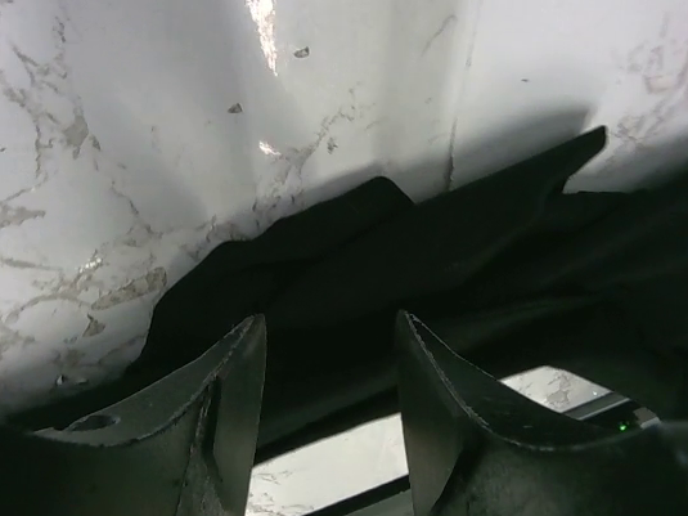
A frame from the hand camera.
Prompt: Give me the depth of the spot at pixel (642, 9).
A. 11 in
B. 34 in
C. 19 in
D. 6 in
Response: D. 6 in

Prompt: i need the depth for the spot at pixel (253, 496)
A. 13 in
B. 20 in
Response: A. 13 in

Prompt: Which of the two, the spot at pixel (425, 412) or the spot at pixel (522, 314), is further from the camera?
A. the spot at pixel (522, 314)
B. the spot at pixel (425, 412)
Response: A. the spot at pixel (522, 314)

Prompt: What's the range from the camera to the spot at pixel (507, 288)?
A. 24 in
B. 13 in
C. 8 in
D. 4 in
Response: C. 8 in

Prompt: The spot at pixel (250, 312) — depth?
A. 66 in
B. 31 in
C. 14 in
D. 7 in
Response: D. 7 in

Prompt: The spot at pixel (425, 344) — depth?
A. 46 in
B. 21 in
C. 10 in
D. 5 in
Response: D. 5 in

